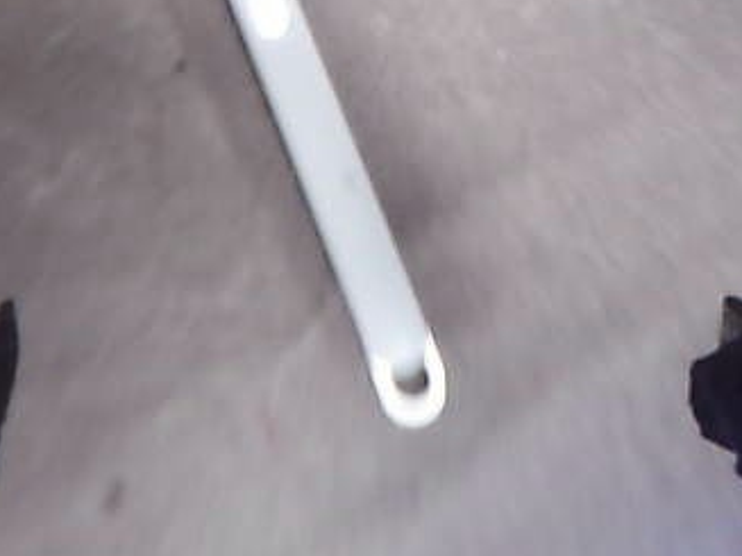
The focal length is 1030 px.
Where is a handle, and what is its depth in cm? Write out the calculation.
Pixel: (405, 359)
Edges: (293, 166), (354, 142)
Apparent size = √((354 − 293)² + (166 − 142)²) = 66 px
True size ≈ 1.9 cm
Depth = focal length × true size ÷ apparent size = 1030 × 1.9 ÷ 66 = 29.7 cm
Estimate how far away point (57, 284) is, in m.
0.29
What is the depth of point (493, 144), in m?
0.33
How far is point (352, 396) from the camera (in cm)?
29.2
